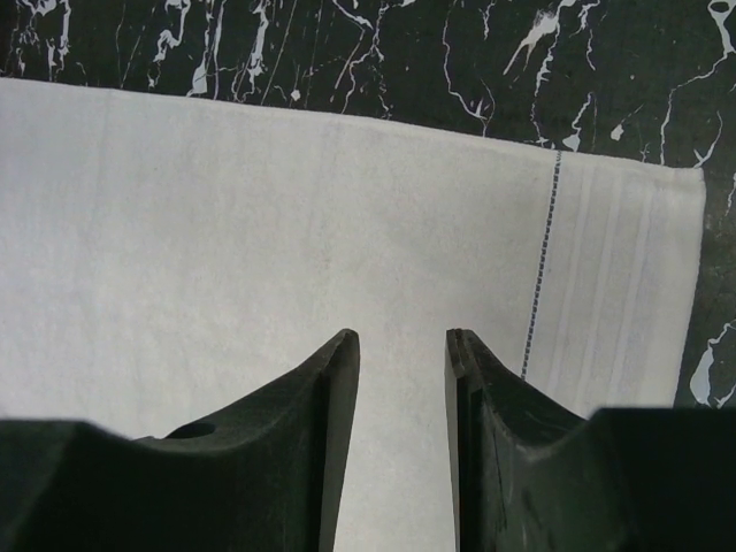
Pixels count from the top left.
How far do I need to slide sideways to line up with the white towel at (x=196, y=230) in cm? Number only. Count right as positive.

-14.9

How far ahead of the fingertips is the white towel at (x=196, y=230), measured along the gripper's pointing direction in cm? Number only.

16.6

